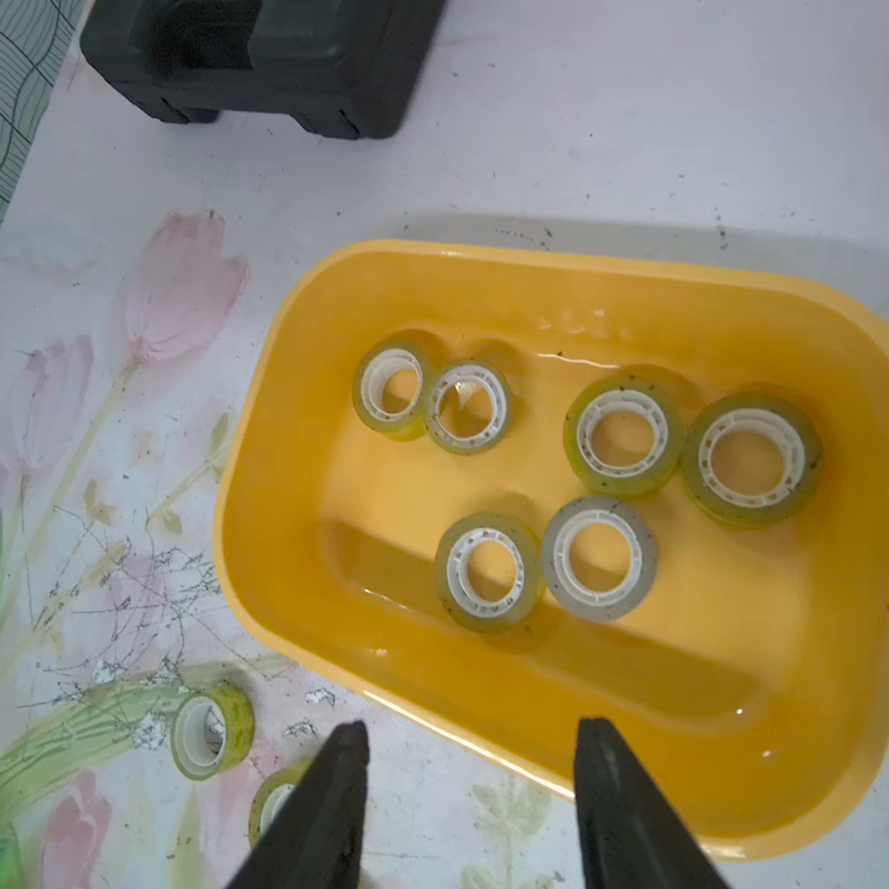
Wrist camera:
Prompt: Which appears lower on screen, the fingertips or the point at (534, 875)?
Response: The point at (534, 875).

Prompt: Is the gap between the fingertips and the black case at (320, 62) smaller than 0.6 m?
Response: Yep.

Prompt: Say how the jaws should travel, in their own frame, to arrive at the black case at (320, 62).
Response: 0.079 m left, 0.138 m up, 0.271 m forward.

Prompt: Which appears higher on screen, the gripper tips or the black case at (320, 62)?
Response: The black case at (320, 62).

